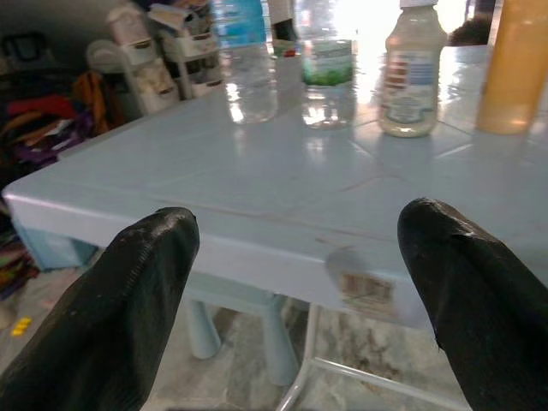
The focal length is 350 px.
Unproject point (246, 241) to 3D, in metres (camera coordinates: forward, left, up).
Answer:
(0.246, 0.022, -0.025)

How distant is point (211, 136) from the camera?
43.9cm

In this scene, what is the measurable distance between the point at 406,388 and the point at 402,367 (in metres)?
0.154

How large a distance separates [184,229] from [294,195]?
20.3cm

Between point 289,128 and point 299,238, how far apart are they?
22.3 cm

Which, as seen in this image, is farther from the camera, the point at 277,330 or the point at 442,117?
the point at 277,330

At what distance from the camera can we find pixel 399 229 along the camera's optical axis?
103mm

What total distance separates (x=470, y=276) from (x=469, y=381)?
0.022m

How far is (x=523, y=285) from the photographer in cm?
6.1

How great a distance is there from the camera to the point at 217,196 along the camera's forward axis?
0.999 feet

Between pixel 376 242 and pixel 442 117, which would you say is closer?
pixel 376 242

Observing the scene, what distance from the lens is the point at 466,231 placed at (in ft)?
0.252

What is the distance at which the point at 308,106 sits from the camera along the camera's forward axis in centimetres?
40.4

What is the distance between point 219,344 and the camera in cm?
100.2

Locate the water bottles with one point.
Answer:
(244, 60)

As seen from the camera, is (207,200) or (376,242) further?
(207,200)

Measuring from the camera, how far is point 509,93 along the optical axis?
0.333 metres

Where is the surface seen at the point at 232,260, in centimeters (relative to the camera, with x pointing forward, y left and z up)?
(25.4, 3.3, -4.0)
